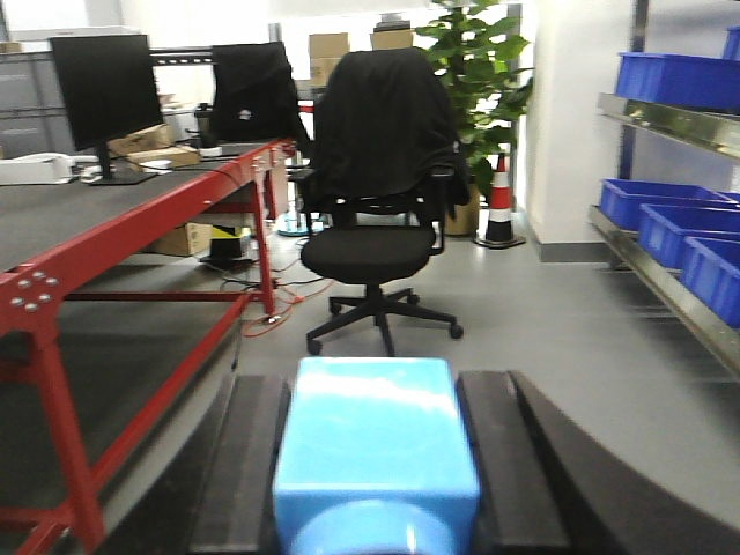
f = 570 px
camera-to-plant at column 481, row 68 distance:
295 cm
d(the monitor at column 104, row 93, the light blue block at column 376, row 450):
194 cm
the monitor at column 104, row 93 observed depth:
177 cm
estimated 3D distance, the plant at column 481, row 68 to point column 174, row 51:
149 cm
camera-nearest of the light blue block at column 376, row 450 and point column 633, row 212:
The light blue block at column 376, row 450
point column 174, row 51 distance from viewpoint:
247 cm
